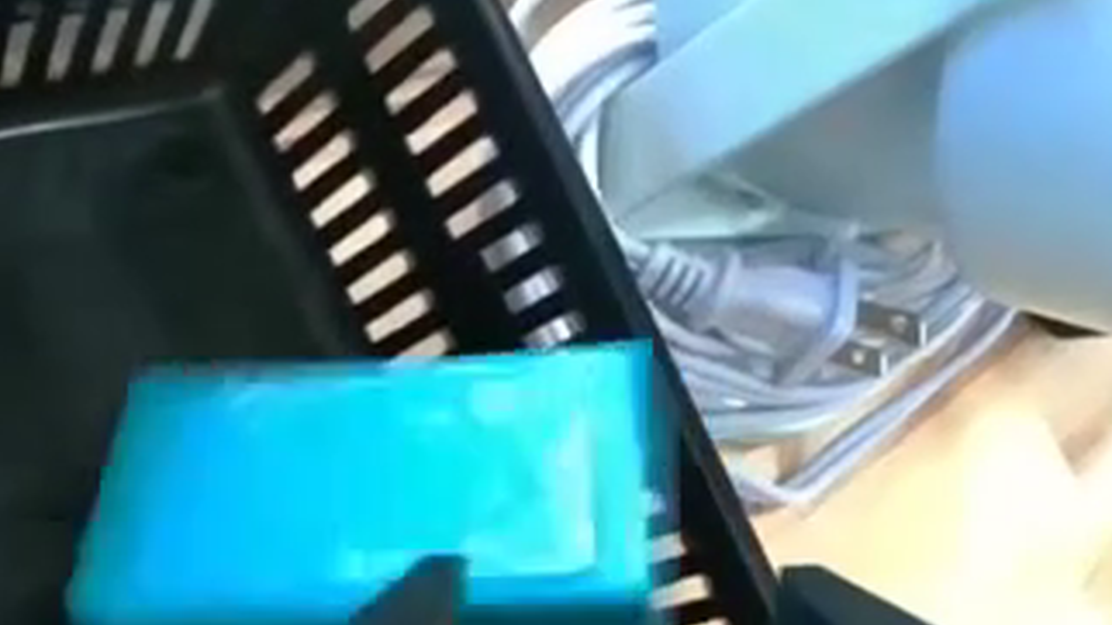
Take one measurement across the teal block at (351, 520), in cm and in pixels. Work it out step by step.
Real size ~ 7.0 cm
Edges: (84, 536), (666, 502)
Apparent size = sqrt((666 - 84)**2 + (536 - 502)**2) = 583 px
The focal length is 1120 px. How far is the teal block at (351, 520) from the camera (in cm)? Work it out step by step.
Depth = focal length * real size / apparent size = 1120 * 7.0 / 583 = 13.4 cm
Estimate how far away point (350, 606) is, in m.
0.12
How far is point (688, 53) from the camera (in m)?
0.18
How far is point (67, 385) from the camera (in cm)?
15.6
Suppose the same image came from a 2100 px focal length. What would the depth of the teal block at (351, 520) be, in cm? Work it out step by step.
Depth = focal length * real size / apparent size = 2100 * 7.0 / 583 = 25.2 cm
